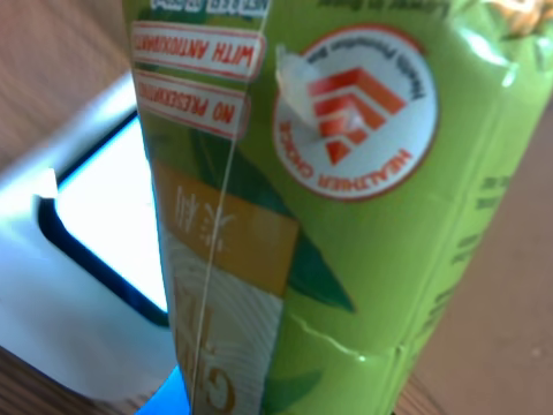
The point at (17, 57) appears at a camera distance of 7.4 in.
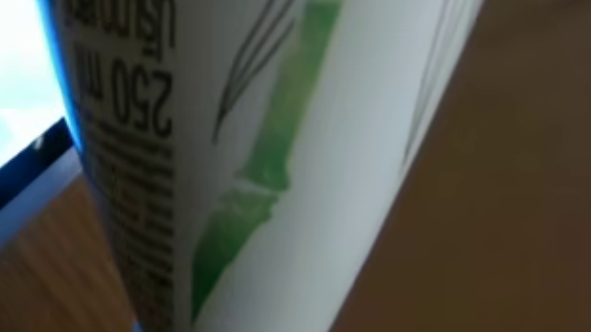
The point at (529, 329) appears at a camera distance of 11.4 in.
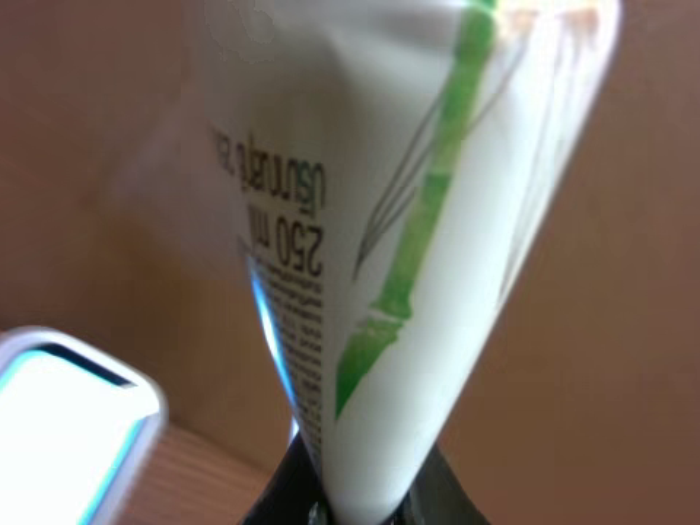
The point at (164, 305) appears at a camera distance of 12.7 in.
